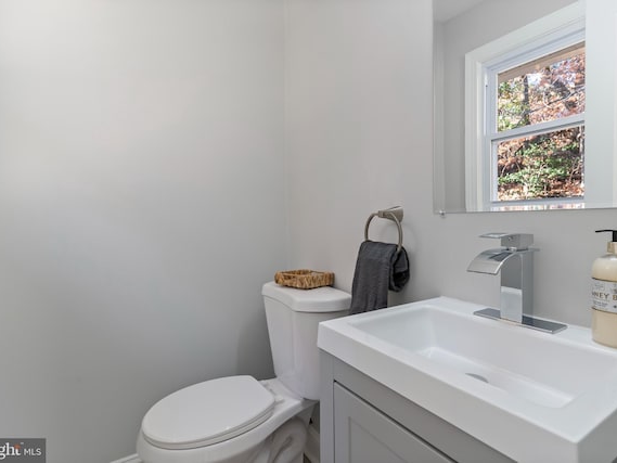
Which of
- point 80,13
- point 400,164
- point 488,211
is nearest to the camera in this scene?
point 488,211

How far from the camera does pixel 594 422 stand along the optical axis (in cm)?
37

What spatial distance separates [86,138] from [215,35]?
0.75 meters

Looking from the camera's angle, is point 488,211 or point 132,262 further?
point 132,262

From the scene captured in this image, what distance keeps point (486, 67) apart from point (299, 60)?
3.30 feet

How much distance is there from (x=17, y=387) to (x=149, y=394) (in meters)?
0.45

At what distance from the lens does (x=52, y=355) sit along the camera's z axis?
128 centimetres

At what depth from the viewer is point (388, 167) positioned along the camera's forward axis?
112cm

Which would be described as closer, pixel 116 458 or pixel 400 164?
pixel 400 164

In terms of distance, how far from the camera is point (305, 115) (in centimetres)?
160

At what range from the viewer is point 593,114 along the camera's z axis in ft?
2.16

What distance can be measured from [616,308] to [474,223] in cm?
36

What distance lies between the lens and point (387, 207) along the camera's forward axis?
1127 millimetres

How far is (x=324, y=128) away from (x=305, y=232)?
49 cm

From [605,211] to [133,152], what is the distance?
1559 mm

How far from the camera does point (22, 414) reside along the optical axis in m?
1.24

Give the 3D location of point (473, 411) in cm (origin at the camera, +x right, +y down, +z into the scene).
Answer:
(22, 24, 43)

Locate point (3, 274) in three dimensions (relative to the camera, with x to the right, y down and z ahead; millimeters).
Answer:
(-1092, 156, 1220)

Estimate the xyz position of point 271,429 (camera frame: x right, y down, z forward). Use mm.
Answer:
(-123, 666, 1115)

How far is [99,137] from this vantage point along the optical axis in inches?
53.3

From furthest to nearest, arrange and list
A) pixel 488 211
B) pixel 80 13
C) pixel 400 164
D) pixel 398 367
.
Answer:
1. pixel 80 13
2. pixel 400 164
3. pixel 488 211
4. pixel 398 367

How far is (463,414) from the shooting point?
1.46ft

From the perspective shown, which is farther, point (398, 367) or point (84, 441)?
point (84, 441)
